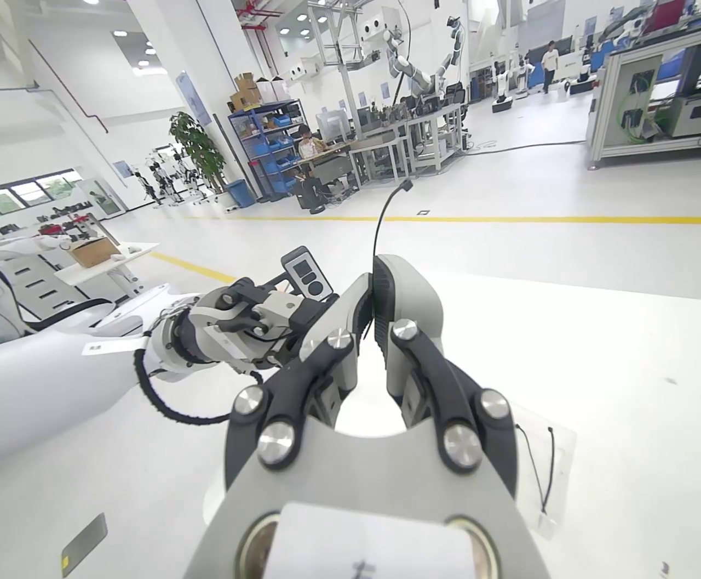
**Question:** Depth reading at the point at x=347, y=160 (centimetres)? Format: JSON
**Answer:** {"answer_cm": 418}

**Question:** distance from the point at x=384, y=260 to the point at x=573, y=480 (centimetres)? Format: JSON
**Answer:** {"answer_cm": 35}

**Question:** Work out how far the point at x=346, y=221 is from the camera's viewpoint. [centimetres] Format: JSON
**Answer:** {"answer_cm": 309}

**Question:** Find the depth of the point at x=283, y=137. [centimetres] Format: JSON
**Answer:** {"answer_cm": 461}

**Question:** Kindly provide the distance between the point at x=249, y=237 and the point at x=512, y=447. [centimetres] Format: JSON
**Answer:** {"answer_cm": 388}

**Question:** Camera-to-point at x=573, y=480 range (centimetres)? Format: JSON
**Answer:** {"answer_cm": 27}

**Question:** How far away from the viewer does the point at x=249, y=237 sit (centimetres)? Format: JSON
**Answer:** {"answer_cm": 347}

